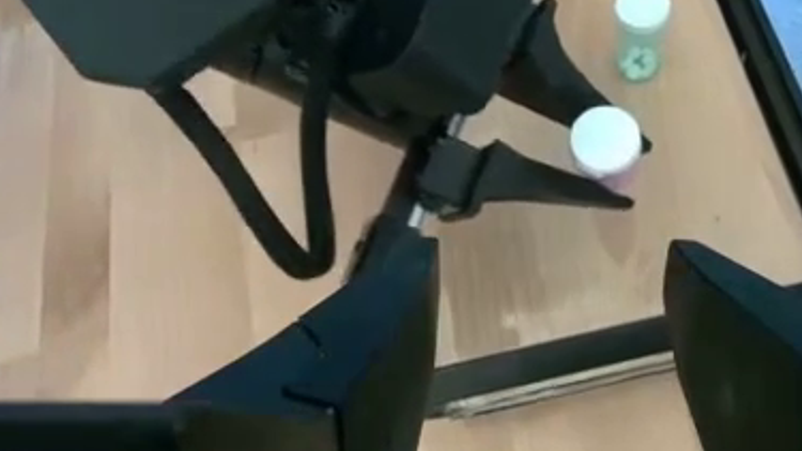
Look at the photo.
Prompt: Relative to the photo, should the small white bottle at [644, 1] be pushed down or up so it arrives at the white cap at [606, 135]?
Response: down

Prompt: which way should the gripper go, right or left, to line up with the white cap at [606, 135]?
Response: right

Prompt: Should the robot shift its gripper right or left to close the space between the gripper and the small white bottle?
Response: right

